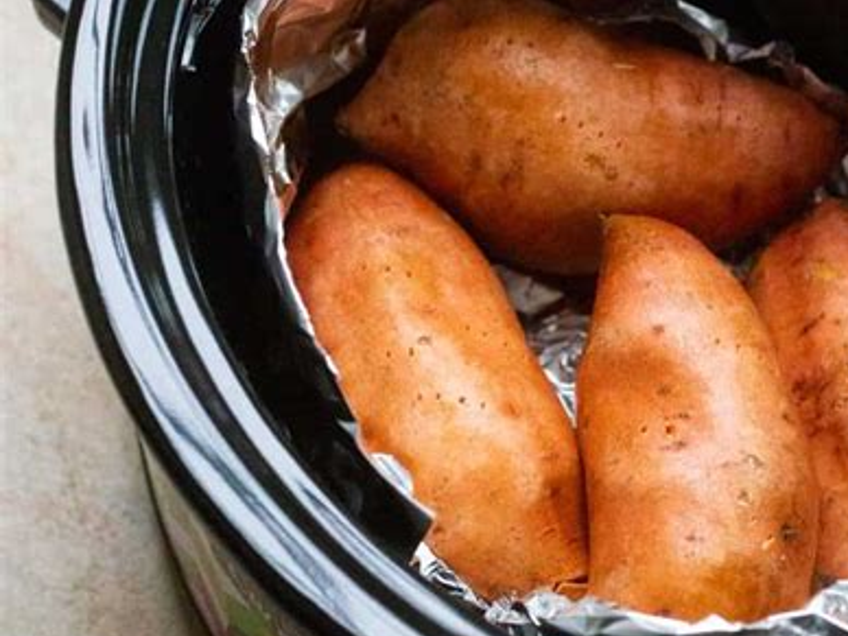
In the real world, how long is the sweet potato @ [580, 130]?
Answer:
15.1 cm
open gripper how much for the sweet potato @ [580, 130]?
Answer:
7.8 cm
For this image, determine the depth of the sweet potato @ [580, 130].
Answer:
84.5 cm
